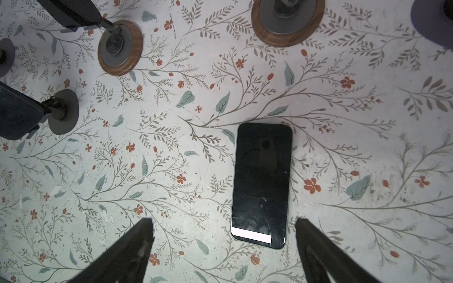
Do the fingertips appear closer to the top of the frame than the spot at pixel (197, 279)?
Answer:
Yes
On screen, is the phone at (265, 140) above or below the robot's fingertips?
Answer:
Above
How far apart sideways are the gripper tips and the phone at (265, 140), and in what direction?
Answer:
Right by 2.1 inches
